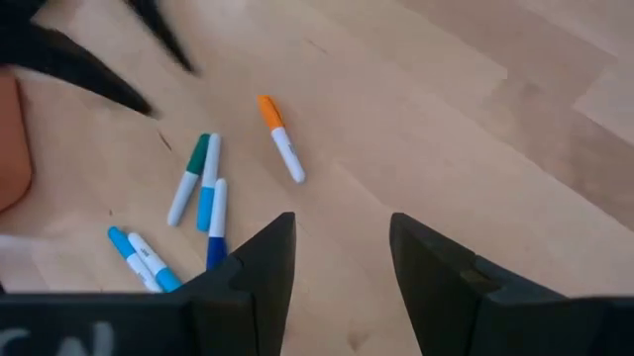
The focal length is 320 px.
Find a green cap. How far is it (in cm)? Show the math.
Location: (199, 154)
Edges: (193, 172), (208, 134)
Apparent size = √((208 - 193)² + (172 - 134)²) = 41 px
Physical size ≈ 3.8 cm
Distance = focal length × physical size / apparent size = 320 × 3.8 / 41 = 29.7 cm
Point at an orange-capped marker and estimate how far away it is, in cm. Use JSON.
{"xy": [271, 115], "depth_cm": 28.0}
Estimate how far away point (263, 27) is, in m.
0.314
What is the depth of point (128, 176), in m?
0.316
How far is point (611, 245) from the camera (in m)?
0.207
